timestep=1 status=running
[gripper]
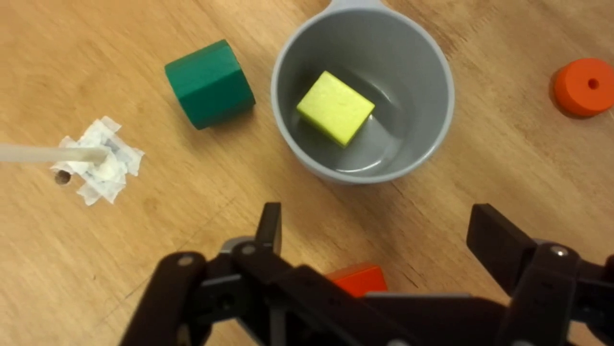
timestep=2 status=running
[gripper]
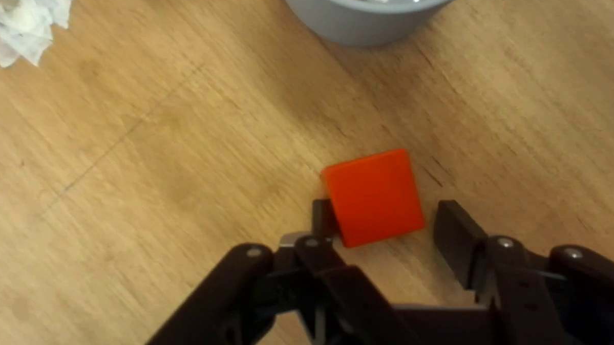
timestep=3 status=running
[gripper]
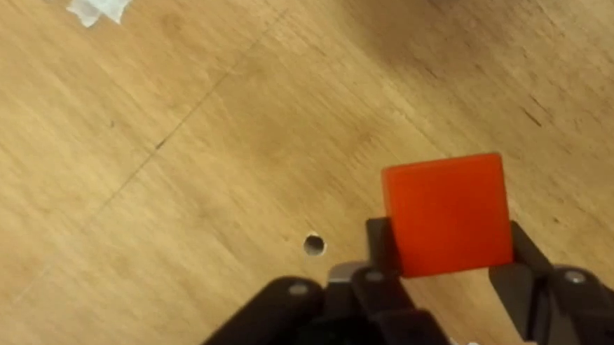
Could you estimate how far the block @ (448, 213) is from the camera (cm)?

13.9 centimeters

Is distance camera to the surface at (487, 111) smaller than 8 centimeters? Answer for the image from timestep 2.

no

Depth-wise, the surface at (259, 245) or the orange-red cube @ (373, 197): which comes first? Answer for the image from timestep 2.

the surface at (259, 245)

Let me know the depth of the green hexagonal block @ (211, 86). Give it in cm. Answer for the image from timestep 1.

18.3 centimeters

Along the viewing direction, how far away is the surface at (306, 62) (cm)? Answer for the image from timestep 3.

22.4 centimeters

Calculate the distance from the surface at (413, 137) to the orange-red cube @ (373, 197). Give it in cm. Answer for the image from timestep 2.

4.4 centimeters

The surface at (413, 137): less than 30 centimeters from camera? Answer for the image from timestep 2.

yes

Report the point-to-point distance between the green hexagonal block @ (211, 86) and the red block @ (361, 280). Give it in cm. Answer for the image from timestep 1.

12.6 centimeters

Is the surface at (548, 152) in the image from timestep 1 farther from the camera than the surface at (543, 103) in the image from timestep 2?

yes

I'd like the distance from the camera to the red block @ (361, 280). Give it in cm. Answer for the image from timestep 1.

17.7 centimeters

